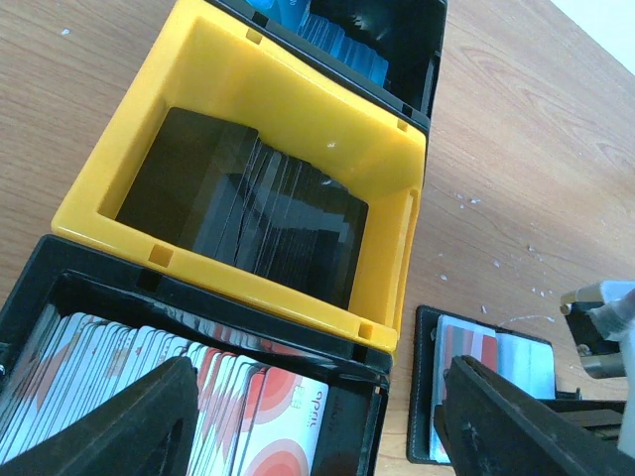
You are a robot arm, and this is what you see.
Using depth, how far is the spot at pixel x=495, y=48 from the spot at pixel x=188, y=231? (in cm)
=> 41 cm
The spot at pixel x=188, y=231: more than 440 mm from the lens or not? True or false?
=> false
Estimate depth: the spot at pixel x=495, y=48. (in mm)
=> 427 mm
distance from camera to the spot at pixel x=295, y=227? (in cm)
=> 23 cm
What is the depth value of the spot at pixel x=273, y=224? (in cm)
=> 22 cm
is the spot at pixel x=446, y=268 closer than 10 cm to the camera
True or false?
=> false
